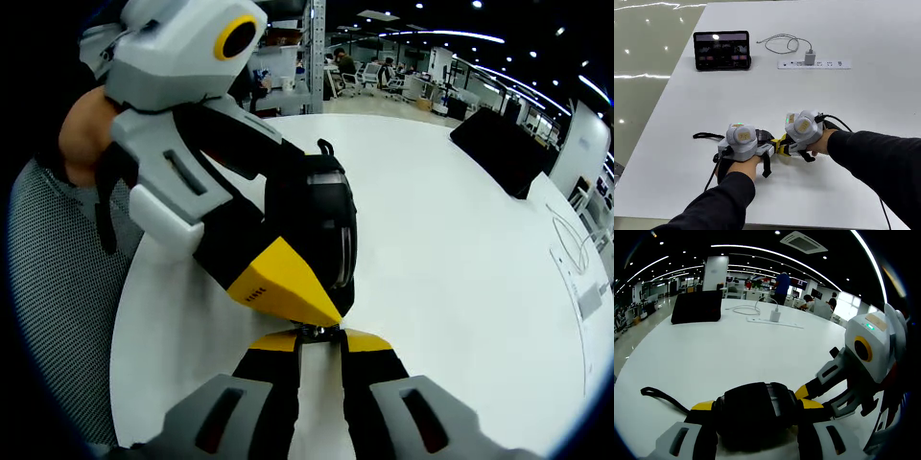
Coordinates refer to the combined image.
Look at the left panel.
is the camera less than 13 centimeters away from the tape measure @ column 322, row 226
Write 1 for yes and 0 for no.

1

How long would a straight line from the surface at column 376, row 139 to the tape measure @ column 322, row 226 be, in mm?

304 millimeters

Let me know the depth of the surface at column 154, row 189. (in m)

0.047 meters

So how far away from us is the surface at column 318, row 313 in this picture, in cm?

8.2 centimeters

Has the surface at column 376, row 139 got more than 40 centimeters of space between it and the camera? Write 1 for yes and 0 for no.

0

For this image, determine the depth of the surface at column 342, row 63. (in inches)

121.7 inches

